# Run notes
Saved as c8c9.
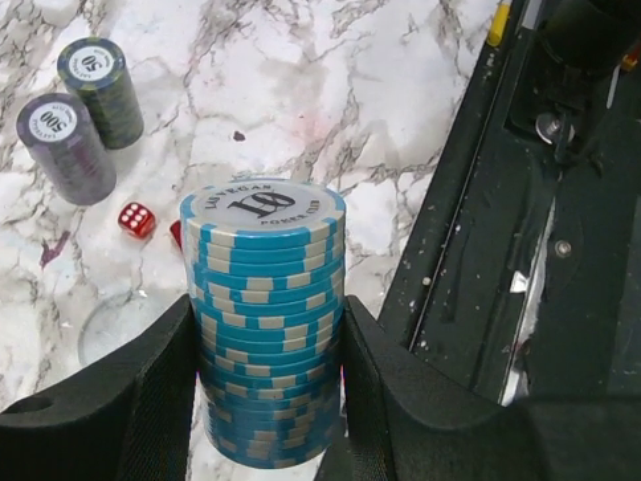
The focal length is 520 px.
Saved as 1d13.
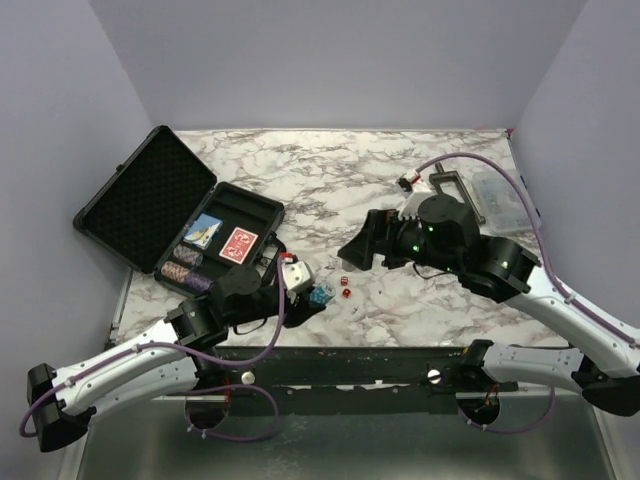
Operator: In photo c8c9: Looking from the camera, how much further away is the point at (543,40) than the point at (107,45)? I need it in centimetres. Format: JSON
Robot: {"value_cm": 12.2}
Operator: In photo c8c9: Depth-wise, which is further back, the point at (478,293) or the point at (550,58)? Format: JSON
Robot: {"value": "point at (550,58)"}
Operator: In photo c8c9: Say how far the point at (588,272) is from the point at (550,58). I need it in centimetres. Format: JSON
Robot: {"value_cm": 18.0}
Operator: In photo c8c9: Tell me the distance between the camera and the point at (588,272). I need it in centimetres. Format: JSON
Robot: {"value_cm": 36.8}
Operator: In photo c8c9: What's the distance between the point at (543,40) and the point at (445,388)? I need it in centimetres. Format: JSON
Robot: {"value_cm": 42.8}
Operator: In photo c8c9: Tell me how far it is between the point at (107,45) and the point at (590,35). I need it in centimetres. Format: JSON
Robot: {"value_cm": 34.3}
